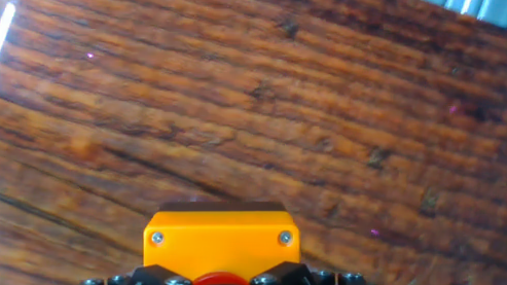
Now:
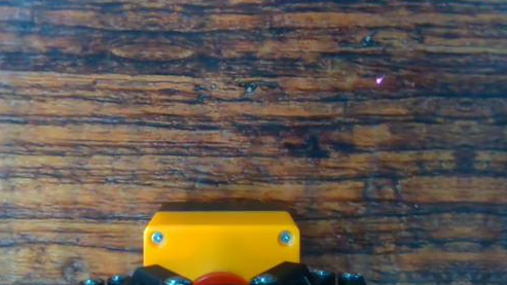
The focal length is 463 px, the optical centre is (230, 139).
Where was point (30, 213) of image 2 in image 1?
[284, 116]
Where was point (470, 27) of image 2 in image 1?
out of view
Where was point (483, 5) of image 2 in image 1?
out of view
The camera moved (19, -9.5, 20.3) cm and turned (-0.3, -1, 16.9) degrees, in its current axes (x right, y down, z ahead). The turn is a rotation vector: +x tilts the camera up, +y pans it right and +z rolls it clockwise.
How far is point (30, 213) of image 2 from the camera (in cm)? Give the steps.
Match in image 1: (284, 116)
Lens distortion: small
Corrected for the turn = (284, 116) rotated by (0.3, 1, -16.9) degrees = (283, 98)
Disparity in x = 283 − 30 = 253 px
Pixels from centre = 283 − 230 = 53 px
Depth = (focal length × move right − pixels from centre × move ahead) ÷ disparity = (463 × 19 − 53 × 20.3) ÷ 253 = (8797 − 1075.9) ÷ 253 = 7721.1 ÷ 253 = 30.5 cm
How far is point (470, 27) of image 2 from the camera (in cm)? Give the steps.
Match in image 1: out of view, so can't triangulate
Depth by eye ≈ 30.8 cm
